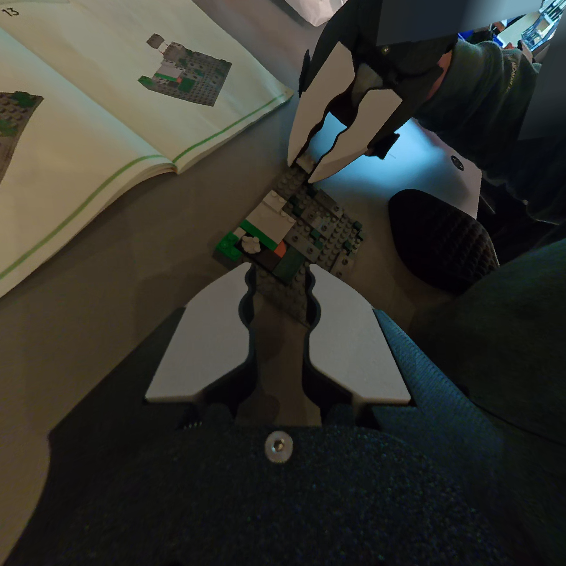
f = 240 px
camera-nearest of pixel (509, 423) and pixel (387, 100) ... pixel (509, 423)
pixel (415, 151) camera range (millimeters) ... 381
pixel (313, 299) z distance from camera (millimeters) ... 99
pixel (388, 322) z-depth (millimeters) ... 88
